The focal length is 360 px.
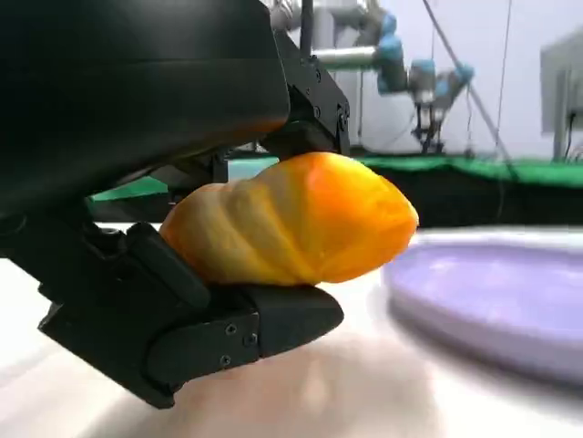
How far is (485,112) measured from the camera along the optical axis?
193.8cm

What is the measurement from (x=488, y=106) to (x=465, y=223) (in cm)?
147.0

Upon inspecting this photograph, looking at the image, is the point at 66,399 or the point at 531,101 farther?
the point at 531,101

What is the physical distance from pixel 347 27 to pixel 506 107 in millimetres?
964

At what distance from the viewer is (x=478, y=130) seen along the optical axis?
1.953 metres

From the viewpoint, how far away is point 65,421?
131 millimetres

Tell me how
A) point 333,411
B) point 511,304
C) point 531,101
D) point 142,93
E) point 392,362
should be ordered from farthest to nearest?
1. point 531,101
2. point 511,304
3. point 392,362
4. point 333,411
5. point 142,93

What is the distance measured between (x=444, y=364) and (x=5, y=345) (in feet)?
0.734

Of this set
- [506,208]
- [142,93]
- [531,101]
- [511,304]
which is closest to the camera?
[142,93]

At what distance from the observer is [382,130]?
1.927 meters

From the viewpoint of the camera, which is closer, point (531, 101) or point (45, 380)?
point (45, 380)

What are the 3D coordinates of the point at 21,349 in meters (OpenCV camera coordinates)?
(-0.141, 0.067, 0.182)

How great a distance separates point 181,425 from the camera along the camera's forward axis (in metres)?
0.129

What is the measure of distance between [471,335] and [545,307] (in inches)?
4.40

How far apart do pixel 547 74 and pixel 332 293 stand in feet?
5.199

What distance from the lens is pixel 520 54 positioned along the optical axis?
1.867 metres

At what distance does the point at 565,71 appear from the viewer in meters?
1.248

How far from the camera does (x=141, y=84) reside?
0.060 meters

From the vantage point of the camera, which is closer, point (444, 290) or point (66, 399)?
point (66, 399)

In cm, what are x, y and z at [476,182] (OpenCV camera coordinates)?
(39.2, -8.1, 77.5)

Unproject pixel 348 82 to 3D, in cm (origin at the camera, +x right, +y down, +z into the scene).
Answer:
(27.8, -73.7, 190.9)

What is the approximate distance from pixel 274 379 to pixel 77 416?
7.7 centimetres

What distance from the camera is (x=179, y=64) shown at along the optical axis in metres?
0.065
